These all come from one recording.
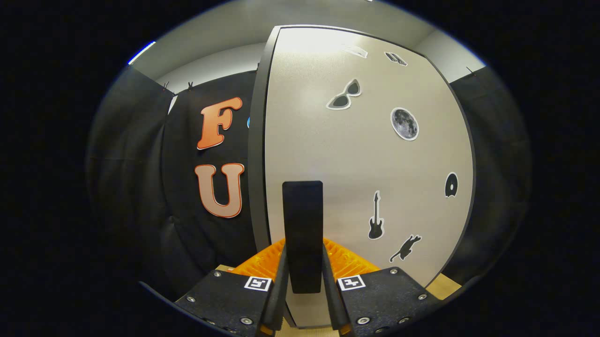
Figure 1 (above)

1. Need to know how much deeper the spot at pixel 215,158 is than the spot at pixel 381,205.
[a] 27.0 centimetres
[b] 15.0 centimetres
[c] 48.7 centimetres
c
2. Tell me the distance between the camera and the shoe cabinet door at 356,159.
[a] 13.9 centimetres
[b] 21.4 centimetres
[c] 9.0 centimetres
a
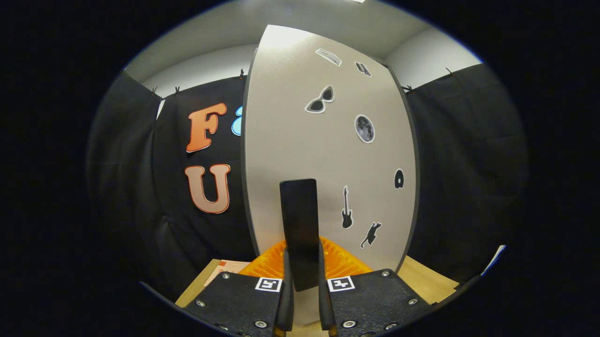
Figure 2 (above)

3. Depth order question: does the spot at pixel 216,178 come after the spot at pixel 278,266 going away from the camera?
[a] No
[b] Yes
b
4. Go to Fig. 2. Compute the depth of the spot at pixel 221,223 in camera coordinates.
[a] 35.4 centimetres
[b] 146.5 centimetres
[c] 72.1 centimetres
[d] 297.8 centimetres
c
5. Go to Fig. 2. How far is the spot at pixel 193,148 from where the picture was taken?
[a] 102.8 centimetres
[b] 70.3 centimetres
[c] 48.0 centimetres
b
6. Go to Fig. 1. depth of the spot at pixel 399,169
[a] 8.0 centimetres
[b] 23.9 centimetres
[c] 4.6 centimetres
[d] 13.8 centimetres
d
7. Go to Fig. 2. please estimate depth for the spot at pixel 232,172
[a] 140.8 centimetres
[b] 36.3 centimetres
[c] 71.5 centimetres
c
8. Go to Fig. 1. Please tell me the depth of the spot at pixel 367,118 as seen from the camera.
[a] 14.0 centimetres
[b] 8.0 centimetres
a
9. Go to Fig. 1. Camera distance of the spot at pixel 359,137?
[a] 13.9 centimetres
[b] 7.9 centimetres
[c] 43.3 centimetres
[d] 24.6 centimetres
a
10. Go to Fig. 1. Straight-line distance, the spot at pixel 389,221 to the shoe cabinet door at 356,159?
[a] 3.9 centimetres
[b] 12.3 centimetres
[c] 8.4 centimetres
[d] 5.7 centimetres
c
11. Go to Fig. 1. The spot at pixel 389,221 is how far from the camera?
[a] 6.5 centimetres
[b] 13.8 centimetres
b
